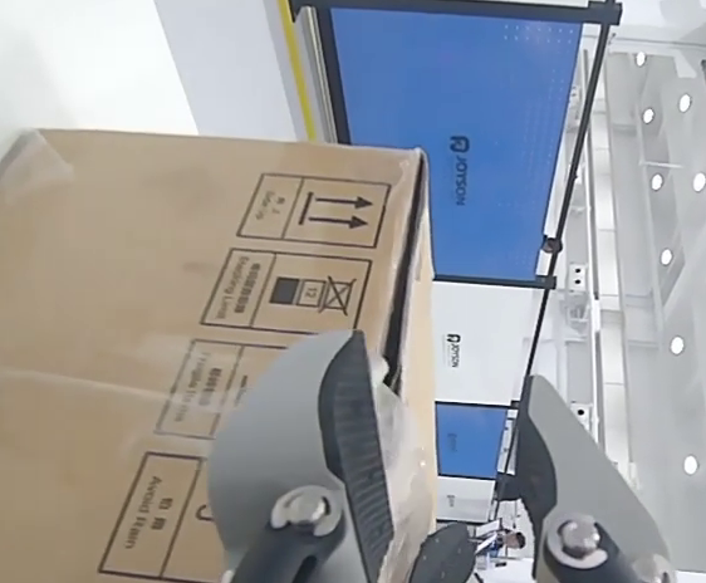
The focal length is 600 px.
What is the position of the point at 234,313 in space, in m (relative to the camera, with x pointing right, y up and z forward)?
(-0.037, -0.007, 0.200)

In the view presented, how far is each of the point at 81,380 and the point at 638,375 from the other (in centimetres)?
1089.1

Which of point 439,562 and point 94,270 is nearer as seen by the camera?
point 94,270

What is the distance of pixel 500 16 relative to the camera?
7.413 ft

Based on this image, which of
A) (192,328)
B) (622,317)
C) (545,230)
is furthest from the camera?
(622,317)

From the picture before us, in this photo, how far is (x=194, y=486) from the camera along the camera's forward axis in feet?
0.527

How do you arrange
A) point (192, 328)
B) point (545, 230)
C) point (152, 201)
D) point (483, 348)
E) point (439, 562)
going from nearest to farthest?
point (192, 328) < point (152, 201) < point (439, 562) < point (545, 230) < point (483, 348)

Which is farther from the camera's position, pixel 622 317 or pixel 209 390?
pixel 622 317

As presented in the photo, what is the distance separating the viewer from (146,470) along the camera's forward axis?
166 millimetres

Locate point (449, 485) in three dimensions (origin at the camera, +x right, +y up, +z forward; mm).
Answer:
(932, -1894, 5650)

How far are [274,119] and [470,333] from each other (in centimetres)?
194.2

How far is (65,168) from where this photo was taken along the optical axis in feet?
0.857

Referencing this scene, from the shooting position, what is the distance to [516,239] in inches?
120.42

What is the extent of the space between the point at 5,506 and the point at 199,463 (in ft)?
0.169

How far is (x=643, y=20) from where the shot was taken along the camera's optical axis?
10.574 m

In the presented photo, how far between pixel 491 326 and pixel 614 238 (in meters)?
8.652

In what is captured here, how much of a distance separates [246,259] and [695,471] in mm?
10531

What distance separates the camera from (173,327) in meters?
0.199

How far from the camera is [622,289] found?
34.626 ft

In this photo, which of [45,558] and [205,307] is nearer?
[45,558]

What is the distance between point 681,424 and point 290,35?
30.833 feet

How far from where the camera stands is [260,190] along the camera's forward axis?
0.240 metres

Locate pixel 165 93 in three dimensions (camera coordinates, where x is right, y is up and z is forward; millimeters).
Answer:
(-105, 111, 379)
